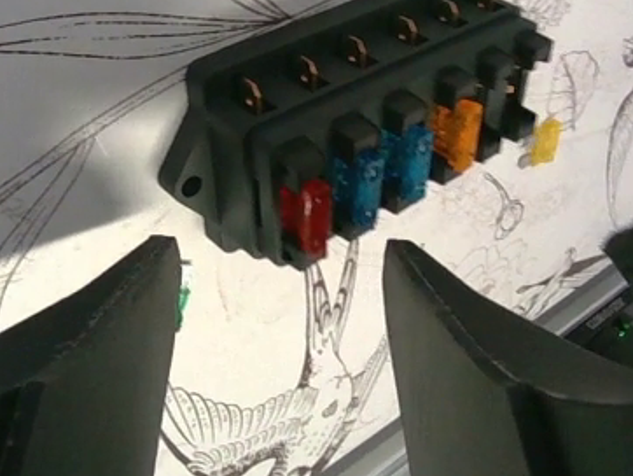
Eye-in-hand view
Prompt: Estimate how much forward motion is left before the fingertips draw even with the yellow fuse at 549,144. I need it in m. Round it.
Response: 0.10 meters from the fingertips.

Prompt: How deep is the fuse box at 324,121 relative to the fingertips, in the gripper's pointing direction, in m? Round it.
Response: I'd say 0.02 meters.

Prompt: How far to the left or right of where the gripper is pointing is the yellow fuse at 549,144, in m? Round it.
Response: Around 0.11 meters to the right.

